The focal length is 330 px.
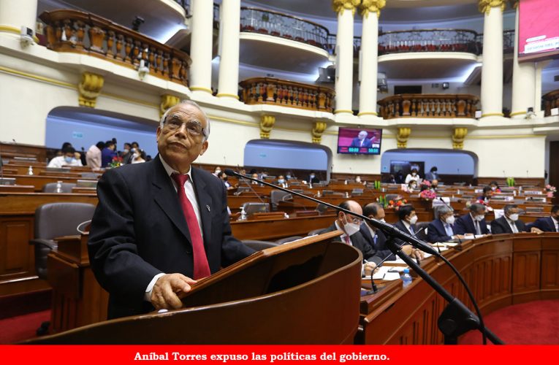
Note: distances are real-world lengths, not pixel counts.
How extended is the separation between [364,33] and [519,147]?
649 centimetres

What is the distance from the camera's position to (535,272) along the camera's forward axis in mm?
4148

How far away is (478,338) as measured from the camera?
2.92 m

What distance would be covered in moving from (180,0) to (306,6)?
6.36m

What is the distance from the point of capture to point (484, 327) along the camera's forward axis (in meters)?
1.03

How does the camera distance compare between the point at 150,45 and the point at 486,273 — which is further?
the point at 150,45

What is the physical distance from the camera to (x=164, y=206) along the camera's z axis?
43.0 inches

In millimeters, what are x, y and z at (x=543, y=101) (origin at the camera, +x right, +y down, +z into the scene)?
(10045, -3102, 12469)

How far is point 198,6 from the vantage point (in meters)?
9.01

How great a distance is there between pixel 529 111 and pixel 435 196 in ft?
21.3

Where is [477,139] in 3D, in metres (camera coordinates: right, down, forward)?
(6.93, -1.50, 11.46)

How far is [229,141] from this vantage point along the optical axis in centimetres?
962

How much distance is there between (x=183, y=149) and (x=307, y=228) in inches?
145

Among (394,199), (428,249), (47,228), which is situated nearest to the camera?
(428,249)

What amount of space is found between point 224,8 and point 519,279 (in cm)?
957

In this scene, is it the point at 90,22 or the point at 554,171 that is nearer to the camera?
the point at 90,22

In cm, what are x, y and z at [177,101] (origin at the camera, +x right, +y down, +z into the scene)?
(-255, -205, 823)

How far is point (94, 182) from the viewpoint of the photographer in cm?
392

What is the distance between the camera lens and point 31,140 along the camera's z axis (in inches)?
235

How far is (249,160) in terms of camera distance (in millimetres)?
14586

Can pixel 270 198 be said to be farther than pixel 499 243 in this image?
Yes

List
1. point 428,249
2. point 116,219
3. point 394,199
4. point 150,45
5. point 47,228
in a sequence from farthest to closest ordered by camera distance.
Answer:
point 150,45
point 394,199
point 47,228
point 428,249
point 116,219

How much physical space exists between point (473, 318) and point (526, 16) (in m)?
13.1
